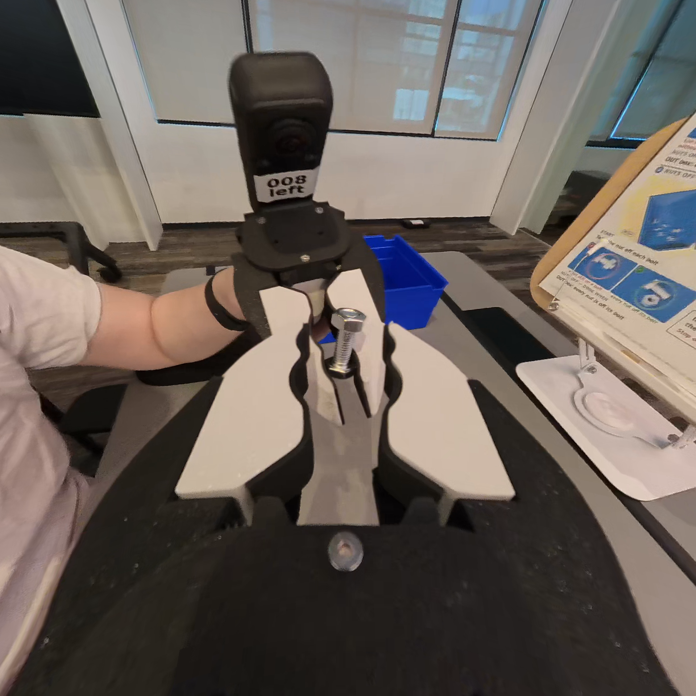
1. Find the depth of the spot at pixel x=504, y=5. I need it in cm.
223.9 cm.
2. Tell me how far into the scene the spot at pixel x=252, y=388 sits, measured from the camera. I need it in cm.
8.8 cm.
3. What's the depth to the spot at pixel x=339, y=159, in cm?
256.2 cm.
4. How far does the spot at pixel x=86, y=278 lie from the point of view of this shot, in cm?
34.6 cm.
